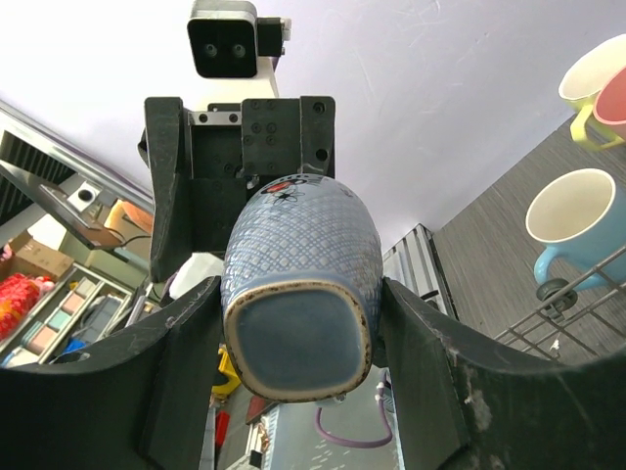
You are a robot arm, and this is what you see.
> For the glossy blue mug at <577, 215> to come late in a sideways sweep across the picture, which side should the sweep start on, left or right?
Left.
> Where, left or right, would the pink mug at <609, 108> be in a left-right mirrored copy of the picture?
Left.
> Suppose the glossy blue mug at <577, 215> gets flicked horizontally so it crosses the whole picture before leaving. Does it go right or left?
Left.
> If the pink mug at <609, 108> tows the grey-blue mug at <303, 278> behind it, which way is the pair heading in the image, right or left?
Right.
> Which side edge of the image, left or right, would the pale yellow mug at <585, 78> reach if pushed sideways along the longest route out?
Left.
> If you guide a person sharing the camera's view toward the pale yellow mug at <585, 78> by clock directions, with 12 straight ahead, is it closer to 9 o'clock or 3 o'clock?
3 o'clock.
